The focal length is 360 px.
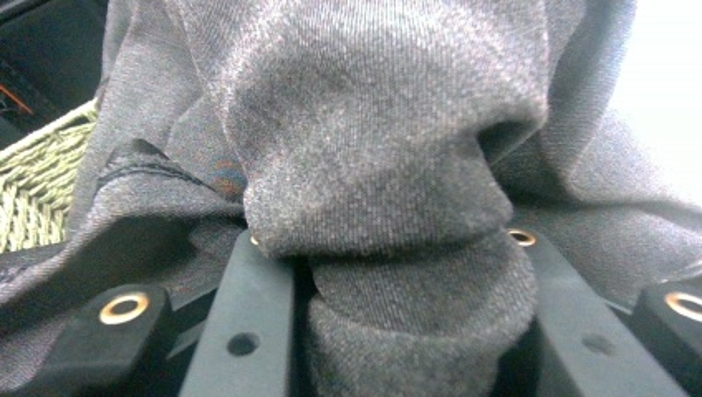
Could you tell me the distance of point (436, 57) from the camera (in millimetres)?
56

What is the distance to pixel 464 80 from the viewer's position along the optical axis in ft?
0.184

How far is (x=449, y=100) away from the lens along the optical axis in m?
0.056

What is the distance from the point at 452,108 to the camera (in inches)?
2.21

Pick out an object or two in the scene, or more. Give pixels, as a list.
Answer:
- dark grey garment [389, 174]
